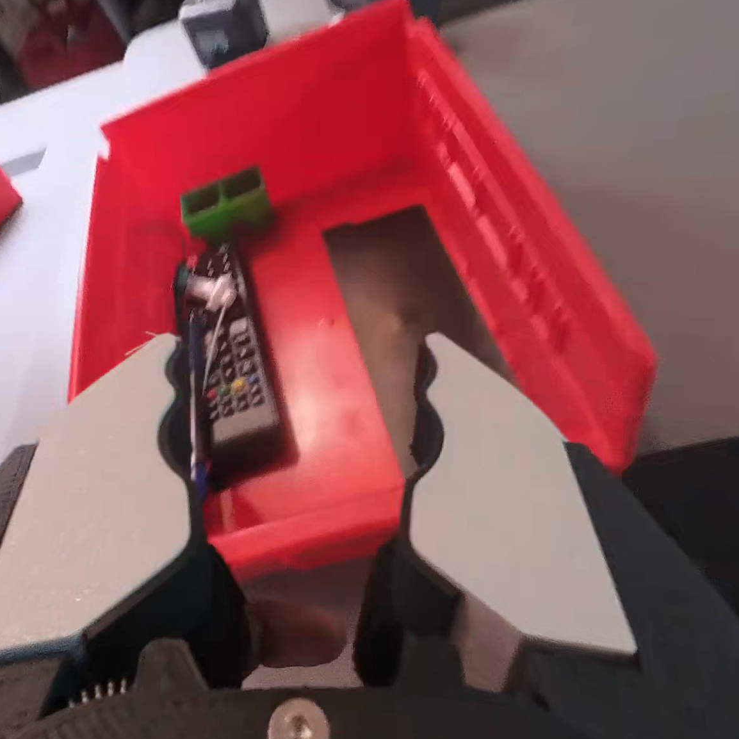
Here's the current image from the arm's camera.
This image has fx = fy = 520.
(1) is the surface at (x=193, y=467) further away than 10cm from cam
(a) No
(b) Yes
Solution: b
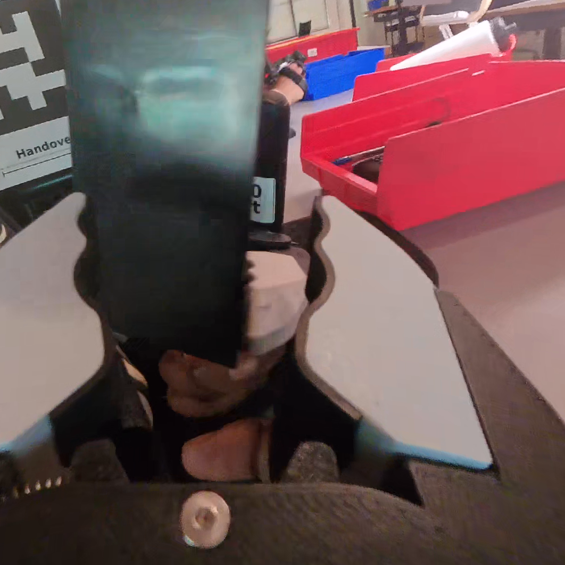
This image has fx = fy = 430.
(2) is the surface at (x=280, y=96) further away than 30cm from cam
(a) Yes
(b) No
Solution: b
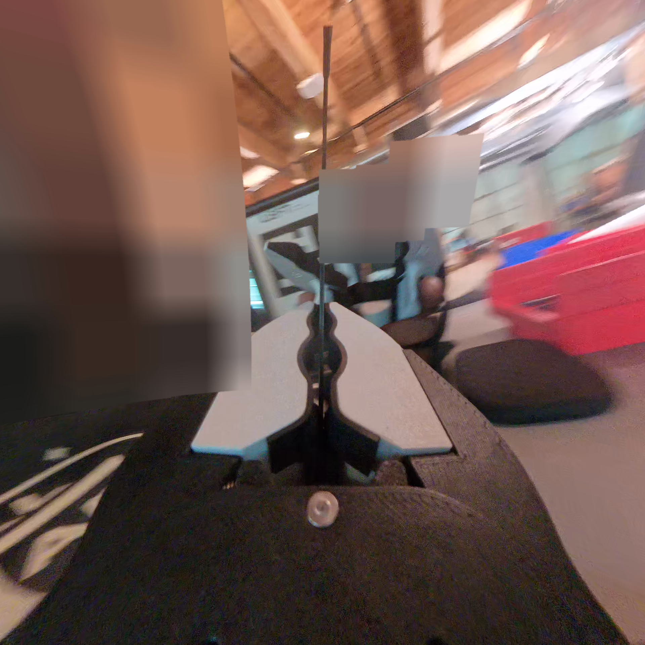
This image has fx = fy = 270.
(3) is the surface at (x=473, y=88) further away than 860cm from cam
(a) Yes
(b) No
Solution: b
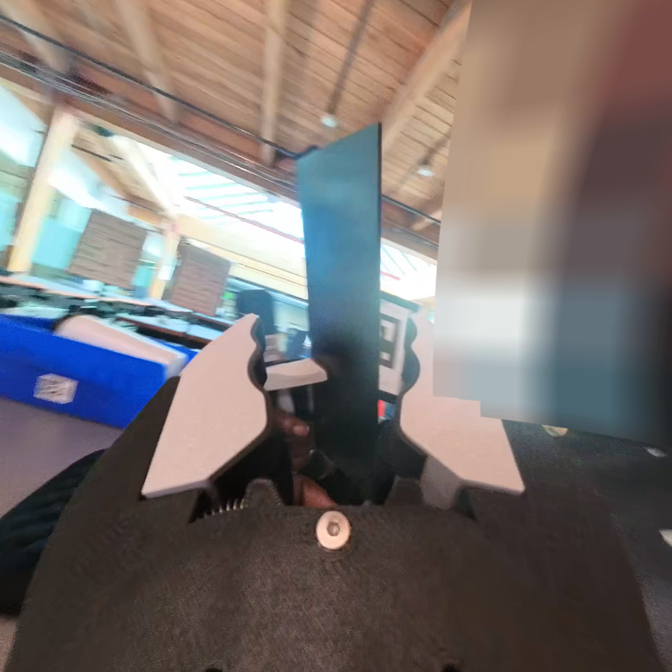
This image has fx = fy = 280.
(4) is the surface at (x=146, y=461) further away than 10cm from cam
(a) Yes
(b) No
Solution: b
